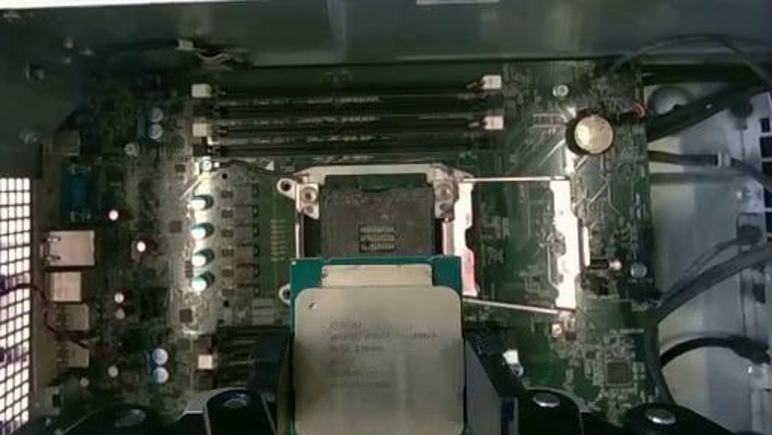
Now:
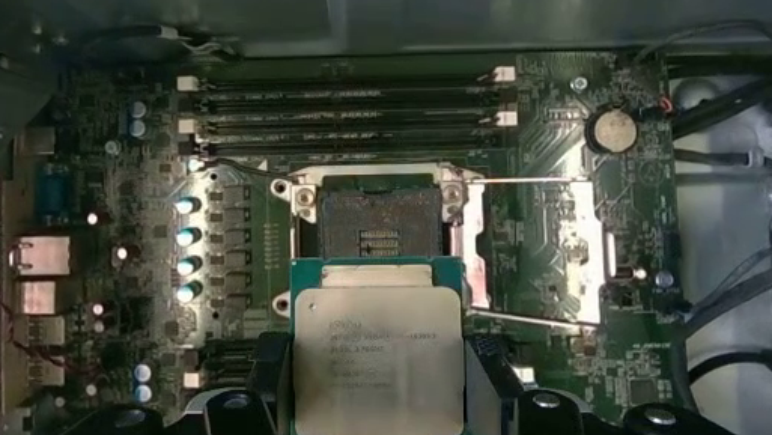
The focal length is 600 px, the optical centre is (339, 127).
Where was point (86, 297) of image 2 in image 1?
[107, 287]
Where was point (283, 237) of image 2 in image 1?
[289, 231]
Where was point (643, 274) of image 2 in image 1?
[618, 265]
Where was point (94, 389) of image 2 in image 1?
[115, 370]
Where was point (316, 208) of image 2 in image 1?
[319, 205]
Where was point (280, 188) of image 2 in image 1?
[286, 187]
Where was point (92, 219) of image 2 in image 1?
[113, 215]
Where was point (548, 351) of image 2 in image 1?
[532, 336]
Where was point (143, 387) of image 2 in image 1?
[161, 369]
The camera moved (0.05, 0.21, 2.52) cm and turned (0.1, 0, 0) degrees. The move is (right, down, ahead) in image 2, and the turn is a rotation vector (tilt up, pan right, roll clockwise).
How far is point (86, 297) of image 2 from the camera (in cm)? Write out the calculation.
In image 1: (107, 287)
Lens distortion: small
Corrected for the turn = (107, 287) rotated by (-0.1, 0, 0) degrees = (107, 288)
Parallax in x = 107 - 86 = 21 px
Pixels from centre = 107 - 339 = -232 px
Depth = (focal length * move right - pixels from centre * move ahead) / parallax = (600 * 0.05 - (-232) * 2.52) / 21 = (30 - (-584.64)) / 21 = 614.64 / 21 = 29.3 cm
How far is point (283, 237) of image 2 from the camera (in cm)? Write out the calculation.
In image 1: (289, 231)
Lens distortion: small
Corrected for the turn = (289, 231) rotated by (-0.1, 0, 0) degrees = (289, 232)
Parallax in x = 289 - 283 = 6 px, too small to triangulate
Estimated depth ~ 28.6 cm
